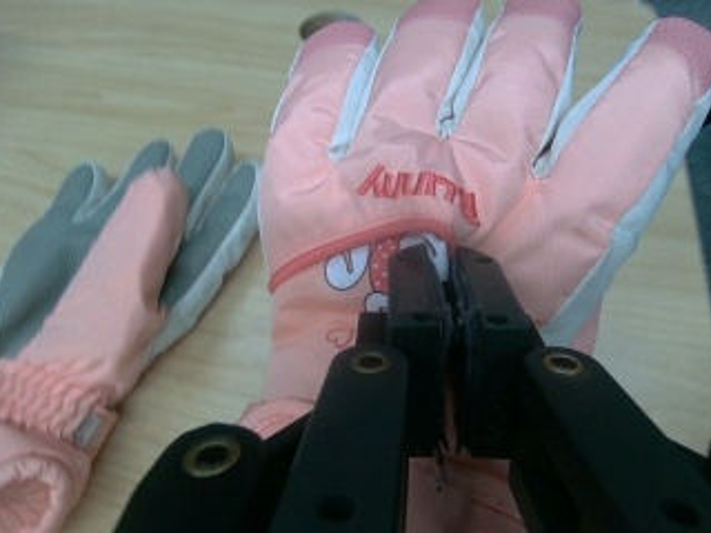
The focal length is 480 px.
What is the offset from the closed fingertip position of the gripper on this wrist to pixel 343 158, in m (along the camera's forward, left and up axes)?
(0.027, 0.020, 0.037)

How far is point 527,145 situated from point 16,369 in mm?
206

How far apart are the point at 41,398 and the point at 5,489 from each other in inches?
1.34

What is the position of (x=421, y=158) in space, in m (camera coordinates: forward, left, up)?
(0.130, -0.018, 0.029)

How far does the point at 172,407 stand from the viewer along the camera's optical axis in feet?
0.736

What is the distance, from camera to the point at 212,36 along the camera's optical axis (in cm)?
38.1

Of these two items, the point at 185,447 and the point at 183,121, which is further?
the point at 183,121

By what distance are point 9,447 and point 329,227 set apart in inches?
5.78

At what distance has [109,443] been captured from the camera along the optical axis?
0.218 m

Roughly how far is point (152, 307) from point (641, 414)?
19.3 centimetres

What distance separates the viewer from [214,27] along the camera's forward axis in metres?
0.387

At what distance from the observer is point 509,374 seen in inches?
3.02

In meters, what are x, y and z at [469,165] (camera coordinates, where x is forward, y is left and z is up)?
(0.131, -0.032, 0.028)

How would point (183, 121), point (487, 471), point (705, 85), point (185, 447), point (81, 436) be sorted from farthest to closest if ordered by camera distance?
point (183, 121) > point (81, 436) > point (705, 85) > point (487, 471) > point (185, 447)

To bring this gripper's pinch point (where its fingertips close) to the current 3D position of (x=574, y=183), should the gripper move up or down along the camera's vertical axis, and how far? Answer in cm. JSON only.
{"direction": "up", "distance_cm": 2.8}

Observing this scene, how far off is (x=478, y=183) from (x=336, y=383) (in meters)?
0.080

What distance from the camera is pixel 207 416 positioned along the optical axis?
0.221 meters

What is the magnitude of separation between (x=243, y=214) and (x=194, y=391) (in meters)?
0.089

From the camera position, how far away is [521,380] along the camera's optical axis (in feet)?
0.238

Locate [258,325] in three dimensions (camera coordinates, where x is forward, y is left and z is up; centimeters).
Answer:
(24.3, 4.7, -2.9)

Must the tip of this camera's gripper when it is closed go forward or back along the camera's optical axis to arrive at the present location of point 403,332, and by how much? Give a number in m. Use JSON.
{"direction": "back", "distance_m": 0.033}

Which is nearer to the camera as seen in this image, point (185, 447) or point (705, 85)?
point (185, 447)

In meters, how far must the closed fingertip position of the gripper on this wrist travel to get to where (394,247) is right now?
0.017

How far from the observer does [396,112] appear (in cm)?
14.6

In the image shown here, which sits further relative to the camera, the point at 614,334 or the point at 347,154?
the point at 614,334

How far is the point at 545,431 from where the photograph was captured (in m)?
0.062

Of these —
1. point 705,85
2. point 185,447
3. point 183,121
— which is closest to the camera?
point 185,447
